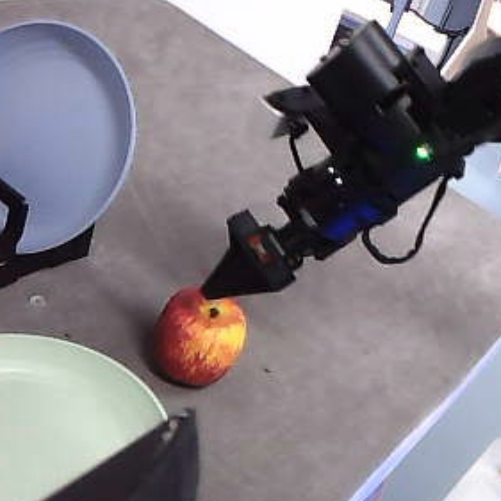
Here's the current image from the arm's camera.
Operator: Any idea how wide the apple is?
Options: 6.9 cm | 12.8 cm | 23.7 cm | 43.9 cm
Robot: 6.9 cm
